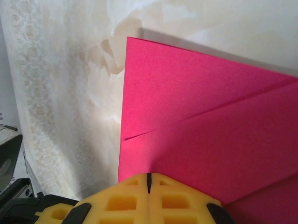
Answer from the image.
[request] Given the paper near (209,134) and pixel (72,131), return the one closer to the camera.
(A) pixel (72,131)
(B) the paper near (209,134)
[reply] (B) the paper near (209,134)
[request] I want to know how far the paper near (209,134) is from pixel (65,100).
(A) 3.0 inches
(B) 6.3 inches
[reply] (B) 6.3 inches
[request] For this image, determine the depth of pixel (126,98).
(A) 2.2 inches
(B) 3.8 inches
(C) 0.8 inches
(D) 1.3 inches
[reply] (B) 3.8 inches
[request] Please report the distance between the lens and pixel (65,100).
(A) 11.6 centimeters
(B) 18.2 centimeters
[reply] (B) 18.2 centimeters
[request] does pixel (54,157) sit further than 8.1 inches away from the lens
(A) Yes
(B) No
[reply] (A) Yes
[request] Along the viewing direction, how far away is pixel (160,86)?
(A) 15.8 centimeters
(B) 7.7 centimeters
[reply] (B) 7.7 centimeters
